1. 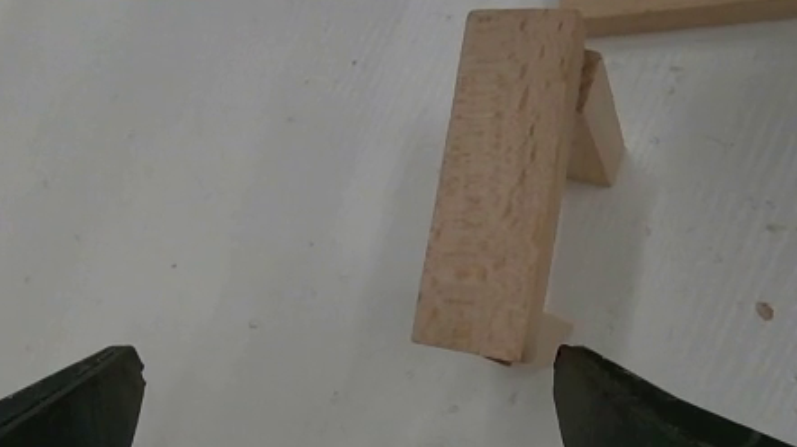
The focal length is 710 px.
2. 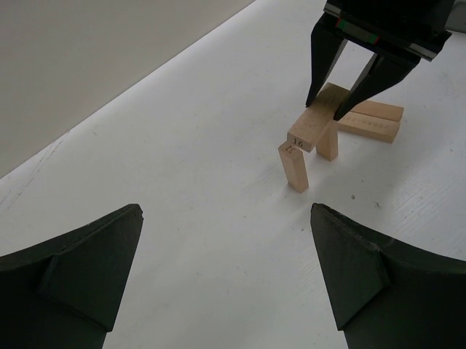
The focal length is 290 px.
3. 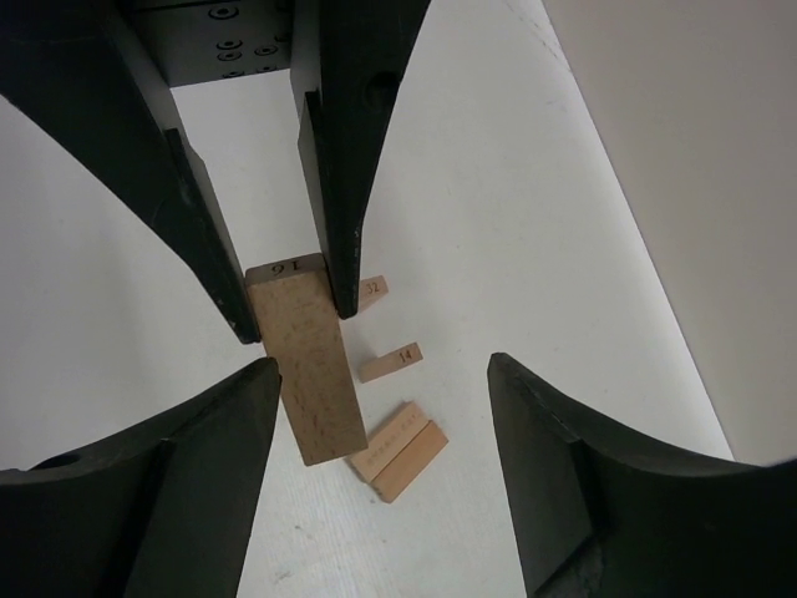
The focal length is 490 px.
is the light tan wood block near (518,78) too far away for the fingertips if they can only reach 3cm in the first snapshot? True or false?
true
